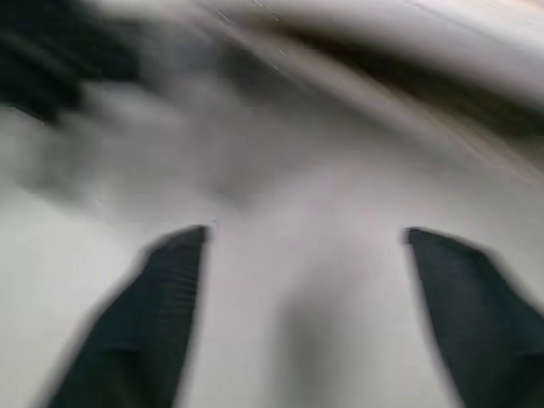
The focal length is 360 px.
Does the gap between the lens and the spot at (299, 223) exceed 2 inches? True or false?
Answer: True
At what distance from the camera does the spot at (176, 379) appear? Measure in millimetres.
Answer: 72 millimetres
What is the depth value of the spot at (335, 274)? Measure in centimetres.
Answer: 13.8 centimetres
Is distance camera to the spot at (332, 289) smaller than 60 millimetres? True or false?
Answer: False
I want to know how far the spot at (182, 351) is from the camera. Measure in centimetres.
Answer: 7.5 centimetres
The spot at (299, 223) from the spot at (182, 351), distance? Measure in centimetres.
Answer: 8.5 centimetres
